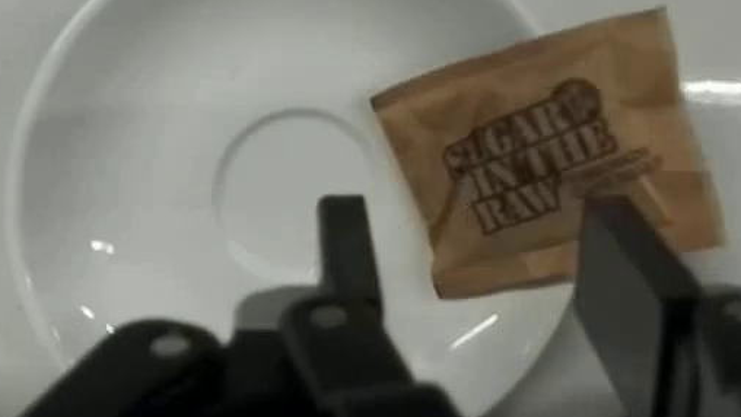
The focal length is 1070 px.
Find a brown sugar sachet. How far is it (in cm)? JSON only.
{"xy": [559, 152], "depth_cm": 23.5}
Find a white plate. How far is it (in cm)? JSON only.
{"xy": [164, 82], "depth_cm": 22.9}
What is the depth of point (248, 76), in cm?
23.2
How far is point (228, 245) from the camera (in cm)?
23.3
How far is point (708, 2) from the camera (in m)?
0.25
